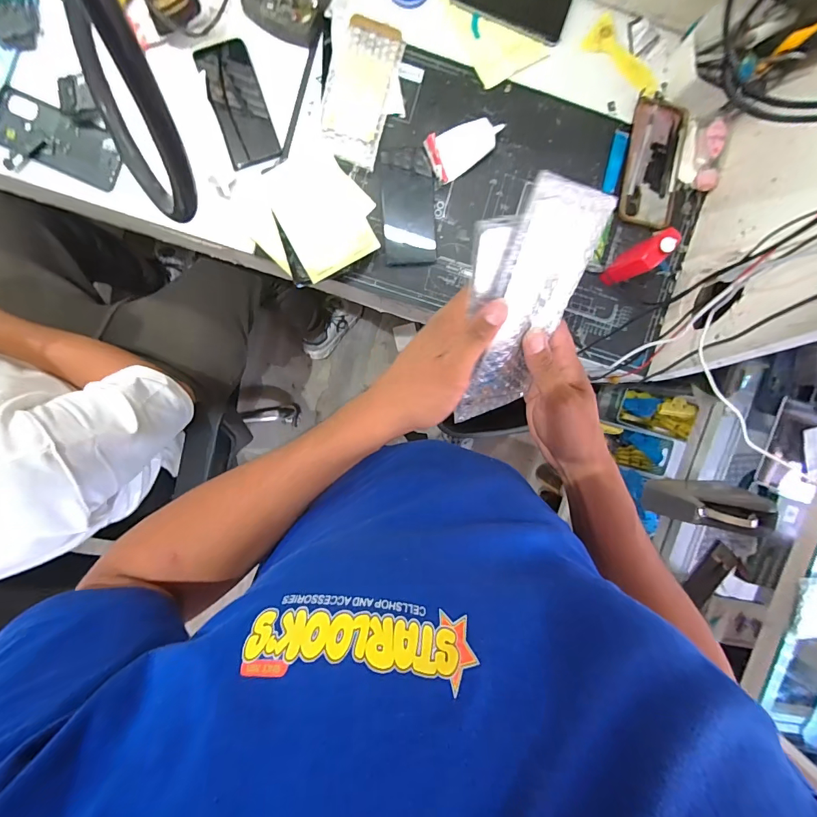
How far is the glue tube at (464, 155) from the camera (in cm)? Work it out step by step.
Opposite edges: (426, 154), (505, 125)
Physical size ≈ 11.5 cm
Size in the image = √((505 − 426)² + (154 − 125)²) = 84 px
Focal length ≈ 410 px
Distance = focal length × physical size / size in the image = 410 × 11.5 / 84 = 56.1 cm
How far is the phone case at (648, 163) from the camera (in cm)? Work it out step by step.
Opposite edges: (662, 101), (641, 226)
Physical size ≈ 18.3 cm
Size in the image = √((662 − 641)² + (226 − 101)²) = 127 px
Distance = focal length × physical size / size in the image = 410 × 18.3 / 127 = 59.1 cm
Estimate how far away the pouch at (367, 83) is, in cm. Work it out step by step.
Opposite edges: (378, 21), (339, 159)
Physical size ≈ 19.3 cm
Size in the image = √((378 − 339)² + (159 − 21)²) = 143 px
Distance = focal length × physical size / size in the image = 410 × 19.3 / 143 = 55.3 cm
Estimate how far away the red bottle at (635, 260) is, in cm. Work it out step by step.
Opposite edges: (601, 282), (681, 234)
Physical size ≈ 12.3 cm
Size in the image = √((681 − 601)² + (282 − 234)²) = 93 px
Distance = focal length × physical size / size in the image = 410 × 12.3 / 93 = 54.2 cm
